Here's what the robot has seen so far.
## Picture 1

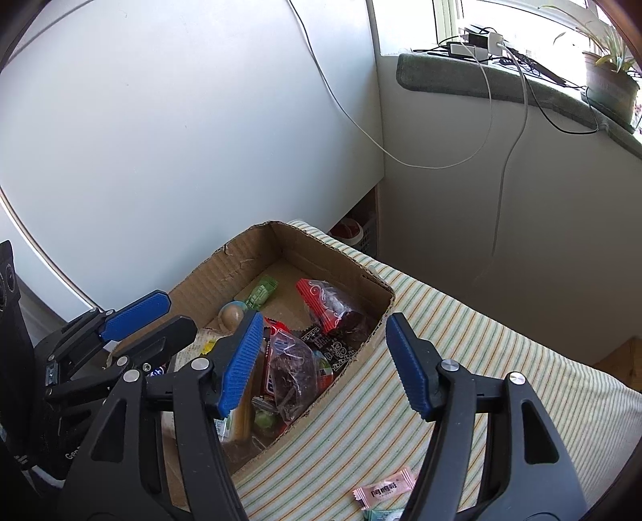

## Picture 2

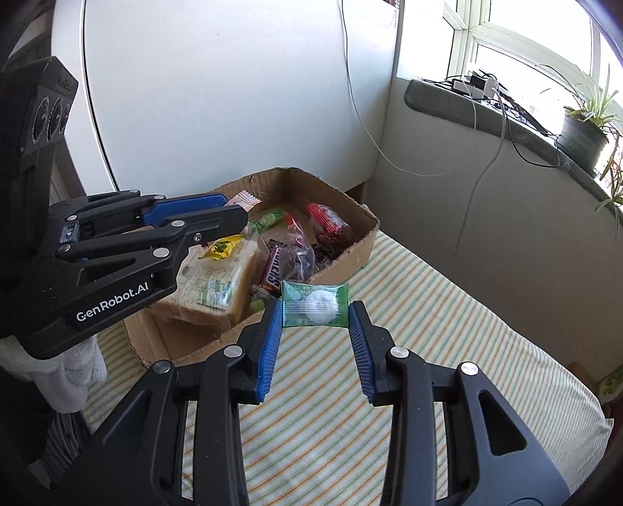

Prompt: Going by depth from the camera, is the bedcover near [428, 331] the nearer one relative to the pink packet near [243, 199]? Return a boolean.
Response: False

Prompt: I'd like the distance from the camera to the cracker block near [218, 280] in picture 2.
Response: 8.0 inches

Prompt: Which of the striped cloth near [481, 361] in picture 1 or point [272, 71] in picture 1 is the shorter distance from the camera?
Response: The striped cloth near [481, 361] in picture 1

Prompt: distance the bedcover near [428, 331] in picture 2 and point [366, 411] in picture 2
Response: 4.1 inches

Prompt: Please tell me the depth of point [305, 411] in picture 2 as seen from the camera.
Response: 6.4 inches

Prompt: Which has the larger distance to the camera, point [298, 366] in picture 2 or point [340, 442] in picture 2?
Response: Point [298, 366] in picture 2

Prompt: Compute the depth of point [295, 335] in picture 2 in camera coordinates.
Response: 8.4 inches

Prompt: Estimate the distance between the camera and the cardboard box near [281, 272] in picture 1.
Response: 11.0 inches

